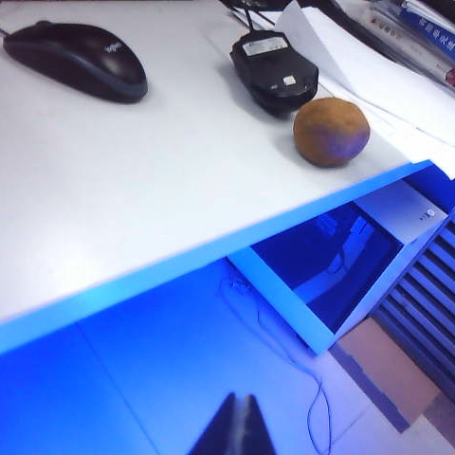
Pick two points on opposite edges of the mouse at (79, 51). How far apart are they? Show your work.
True size ~ 5.4 cm
Edges: (66, 85), (91, 25)
Size in the image = sqrt((91 - 66)**2 + (85 - 25)**2) = 65 px
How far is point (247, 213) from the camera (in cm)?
30.5
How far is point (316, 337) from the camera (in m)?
1.139
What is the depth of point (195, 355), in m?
1.062
